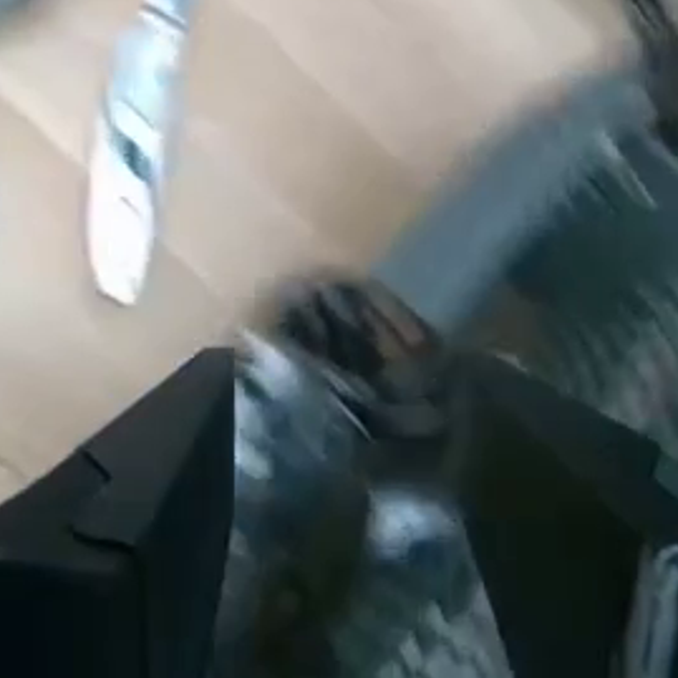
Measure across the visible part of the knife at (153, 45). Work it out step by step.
Physical size ≈ 2.3 cm
Edges: (121, 39), (180, 50)
Size in the image = √((180 - 121)² + (50 - 39)²) = 60 px
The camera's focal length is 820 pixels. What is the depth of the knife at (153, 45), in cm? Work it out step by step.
Distance from the camera = focal length × physical size / size in the image = 820 × 2.3 / 60 = 31.4 cm
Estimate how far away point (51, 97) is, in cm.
30.6
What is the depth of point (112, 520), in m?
0.061
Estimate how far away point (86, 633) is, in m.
0.046
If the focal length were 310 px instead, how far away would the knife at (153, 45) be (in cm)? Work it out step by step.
Distance from the camera = focal length × physical size / size in the image = 310 × 2.3 / 60 = 11.9 cm
